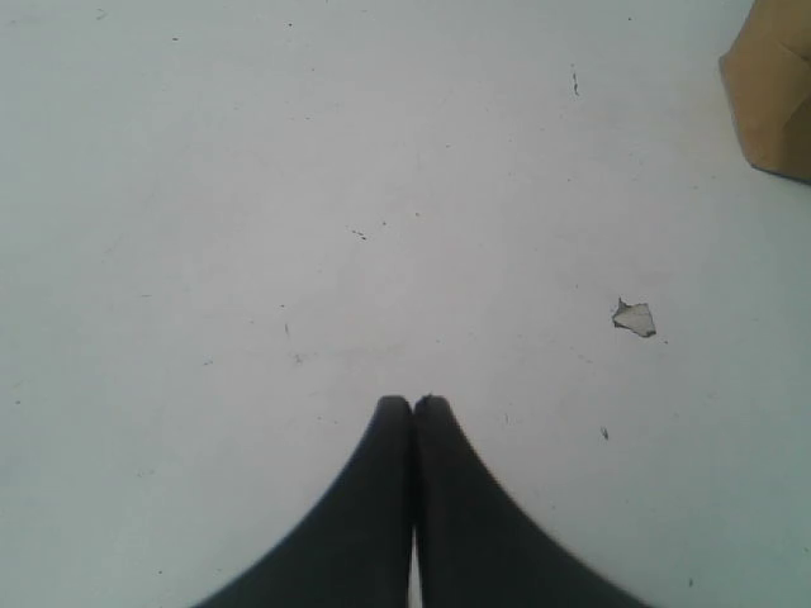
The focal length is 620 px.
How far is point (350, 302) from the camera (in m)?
0.279
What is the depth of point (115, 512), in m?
0.206
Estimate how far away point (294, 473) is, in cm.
22.2
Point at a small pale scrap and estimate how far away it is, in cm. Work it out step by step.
Position in the image: (635, 317)
Edge pixels: (618, 310), (653, 323)
Size in pixels = sqrt((653 - 618)^2 + (323 - 310)^2) = 37 px
Actual size: about 1.7 cm
Distance from the camera = focal length * actual size / size in pixels = 620 * 1.7 / 37 = 28.5 cm
